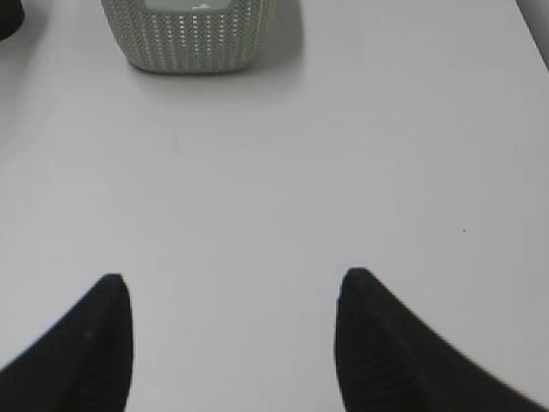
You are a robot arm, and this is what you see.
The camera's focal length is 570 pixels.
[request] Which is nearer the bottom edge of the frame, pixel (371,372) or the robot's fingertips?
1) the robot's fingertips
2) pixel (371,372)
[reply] 2
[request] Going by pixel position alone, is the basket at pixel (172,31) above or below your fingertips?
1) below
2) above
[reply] 2
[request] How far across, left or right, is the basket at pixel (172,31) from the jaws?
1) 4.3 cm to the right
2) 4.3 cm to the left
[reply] 2
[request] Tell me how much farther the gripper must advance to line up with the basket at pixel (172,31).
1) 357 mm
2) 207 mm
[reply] 1
